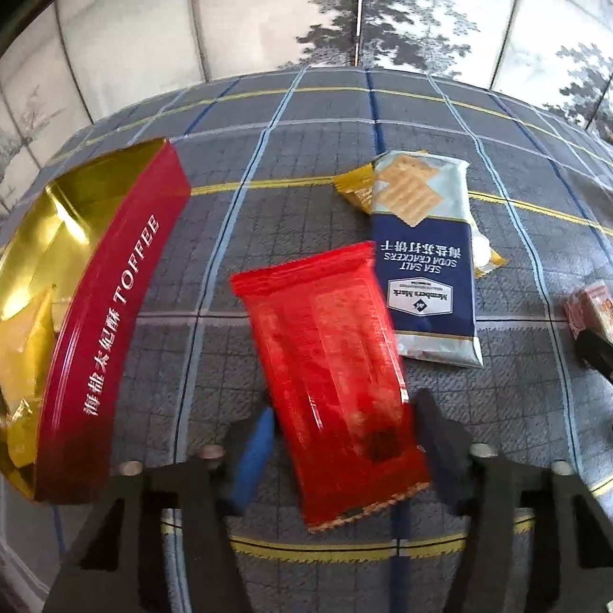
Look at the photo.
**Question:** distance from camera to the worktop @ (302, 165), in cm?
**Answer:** Roughly 19.9 cm.

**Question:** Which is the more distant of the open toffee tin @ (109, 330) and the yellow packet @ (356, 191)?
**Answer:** The yellow packet is the farther one.

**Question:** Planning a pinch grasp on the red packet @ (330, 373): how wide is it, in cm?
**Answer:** About 4.9 cm, judging by the image.

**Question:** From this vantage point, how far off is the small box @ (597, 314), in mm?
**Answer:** Depth: 126 mm.

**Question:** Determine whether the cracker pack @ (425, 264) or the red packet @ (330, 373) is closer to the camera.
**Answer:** Closer: the red packet

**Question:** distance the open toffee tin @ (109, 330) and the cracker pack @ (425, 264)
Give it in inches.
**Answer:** The distance is about 6.4 in.

